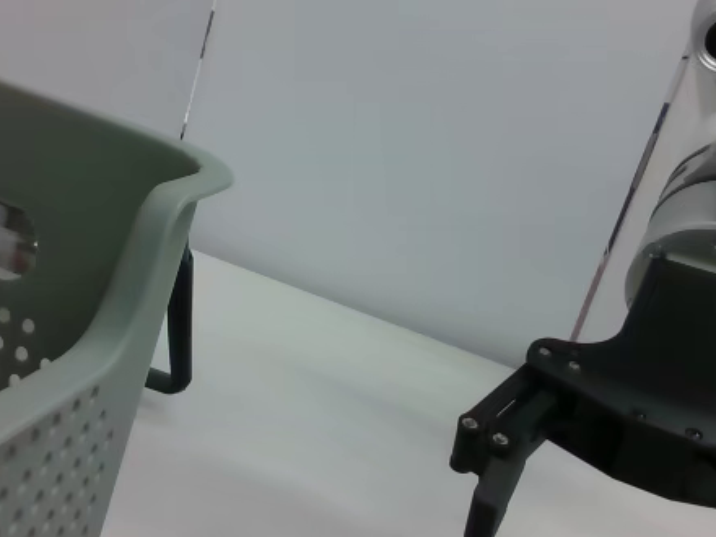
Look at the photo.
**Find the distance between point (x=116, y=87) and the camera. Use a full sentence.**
The camera sees point (x=116, y=87) at a depth of 804 mm.

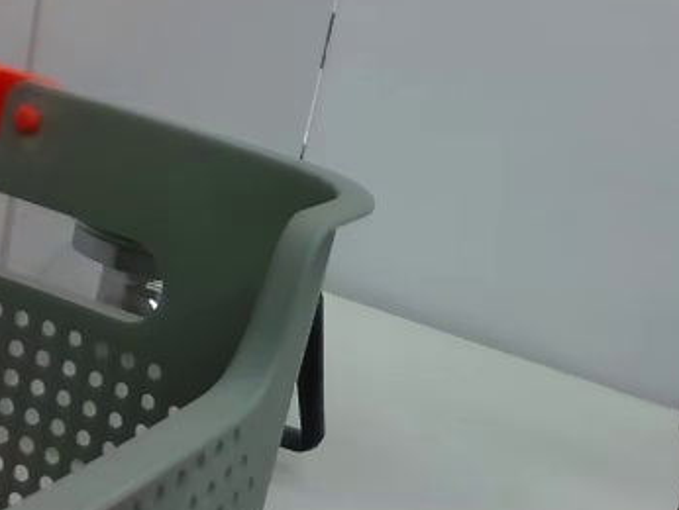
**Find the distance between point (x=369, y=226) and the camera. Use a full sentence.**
The camera sees point (x=369, y=226) at a depth of 937 mm.

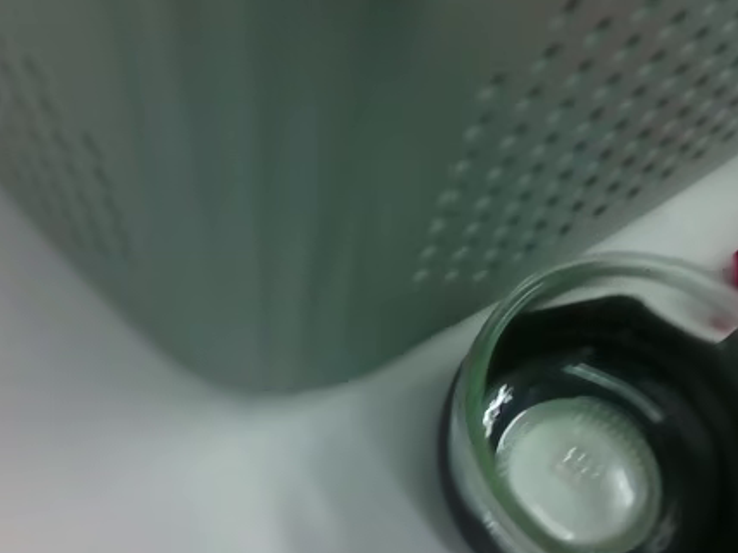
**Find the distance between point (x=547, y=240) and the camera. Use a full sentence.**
The camera sees point (x=547, y=240) at a depth of 245 mm.

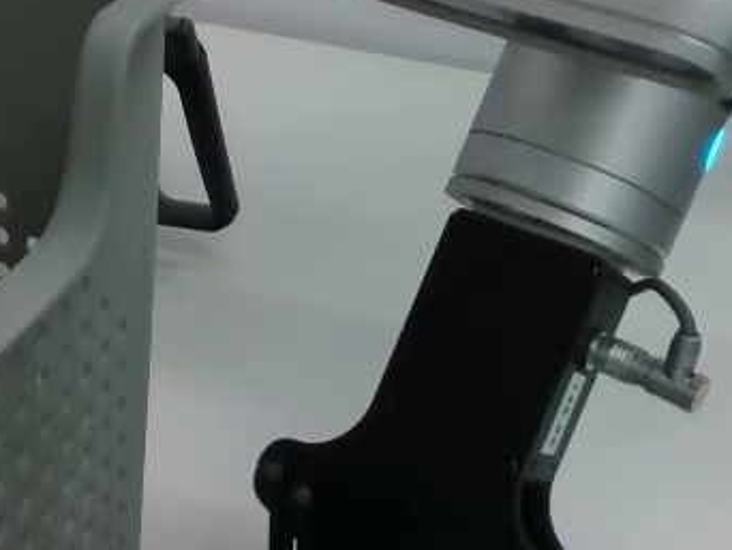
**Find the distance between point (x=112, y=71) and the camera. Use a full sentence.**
The camera sees point (x=112, y=71) at a depth of 238 mm.

